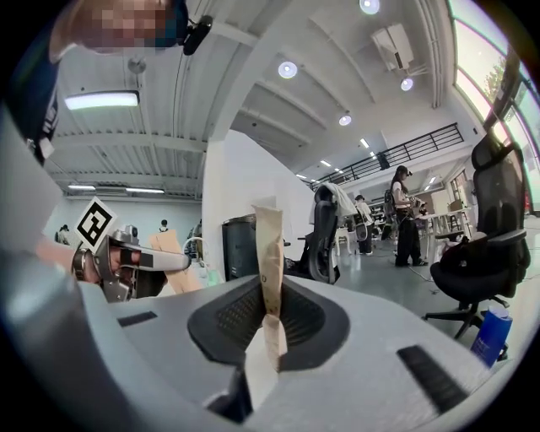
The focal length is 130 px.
Depth to point x=310, y=134, please. A rough figure will do.
6.2 metres
Calculate the distance from the packet at x=271, y=253 to point x=245, y=106. A rough figure will do.
6.4 metres
Which one is deeper in the image, point x=248, y=131 or point x=272, y=265?
point x=248, y=131
How far away from the viewer does point x=309, y=175 sit? A rough figure will do.
8.4 metres
distance from camera to point x=245, y=106? A rough figure will do.
4.5 metres
Is the packet at x=271, y=253 or point x=223, y=242 the nearer one?
the packet at x=271, y=253
What is the distance between point x=248, y=131 and point x=310, y=134, measured point to point? A rough figure will do.
3.4 metres
